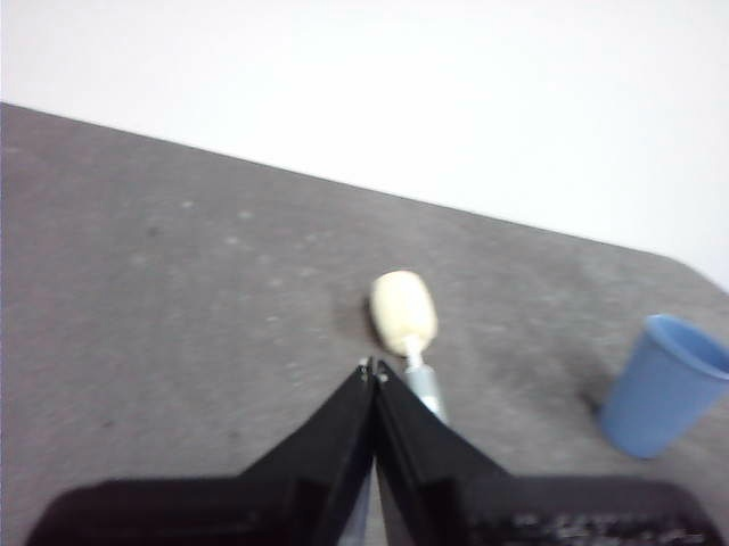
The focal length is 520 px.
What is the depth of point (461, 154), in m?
0.830
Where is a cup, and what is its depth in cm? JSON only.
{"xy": [665, 385], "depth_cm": 41.9}
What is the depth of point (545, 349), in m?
0.569
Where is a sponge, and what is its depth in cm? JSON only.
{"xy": [403, 312], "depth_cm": 45.4}
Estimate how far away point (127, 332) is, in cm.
37.2
